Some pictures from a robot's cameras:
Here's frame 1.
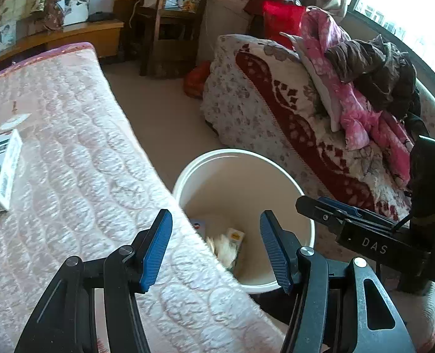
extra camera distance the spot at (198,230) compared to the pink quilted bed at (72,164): 325 mm
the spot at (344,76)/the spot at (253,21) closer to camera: the spot at (344,76)
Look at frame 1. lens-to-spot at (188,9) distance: 929 mm
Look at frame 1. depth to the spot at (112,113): 228 mm
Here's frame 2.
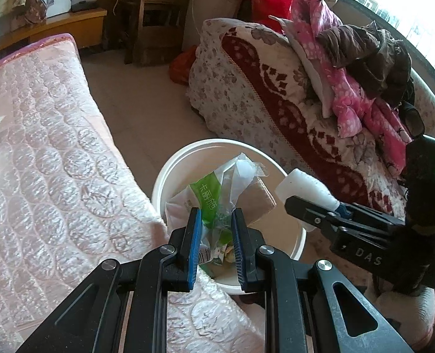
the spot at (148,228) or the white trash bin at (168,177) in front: the spot at (148,228)
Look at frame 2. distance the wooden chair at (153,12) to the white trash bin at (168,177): 1310 mm
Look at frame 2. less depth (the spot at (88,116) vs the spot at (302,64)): the spot at (88,116)
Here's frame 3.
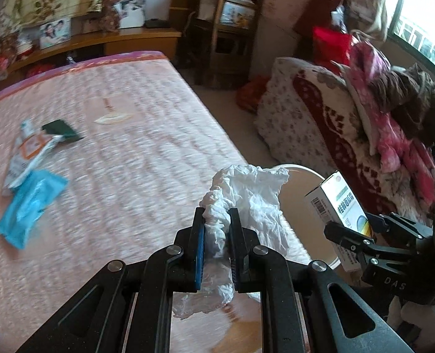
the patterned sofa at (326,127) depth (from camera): 603 mm
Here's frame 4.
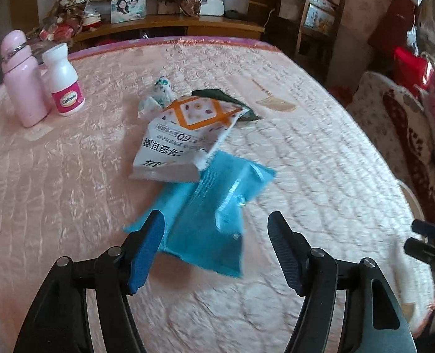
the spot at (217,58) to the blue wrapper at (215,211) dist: 374 mm
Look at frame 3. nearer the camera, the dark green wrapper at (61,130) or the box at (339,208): the box
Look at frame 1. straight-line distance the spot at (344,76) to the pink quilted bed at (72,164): 651 mm
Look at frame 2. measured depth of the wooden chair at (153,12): 885 mm
